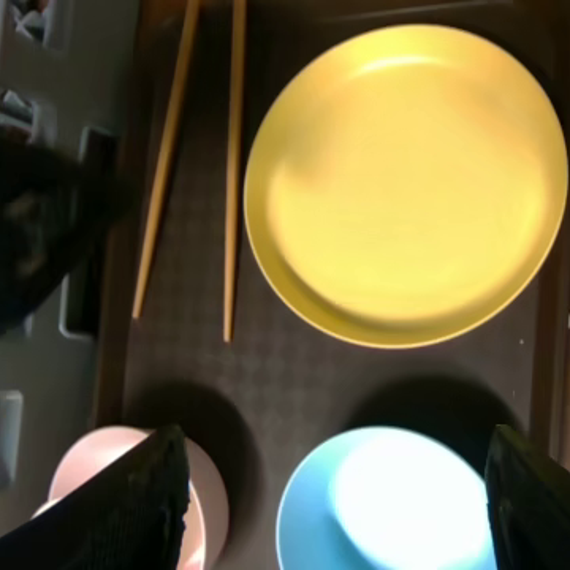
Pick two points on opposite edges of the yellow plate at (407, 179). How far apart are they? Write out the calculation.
Physical size ≈ 18.5 cm
Edge pixels: (246, 186), (566, 186)
Apparent size = 566 − 246 = 320 px
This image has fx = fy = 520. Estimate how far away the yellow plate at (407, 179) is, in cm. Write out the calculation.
Distance = focal length × physical size ÷ apparent size = 520 × 18.5 ÷ 320 = 30.1 cm
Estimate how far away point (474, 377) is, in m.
0.29
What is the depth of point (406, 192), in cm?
30.6
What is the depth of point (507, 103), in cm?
28.3
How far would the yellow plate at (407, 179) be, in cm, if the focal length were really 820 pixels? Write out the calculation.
Distance = focal length × physical size ÷ apparent size = 820 × 18.5 ÷ 320 = 47.4 cm
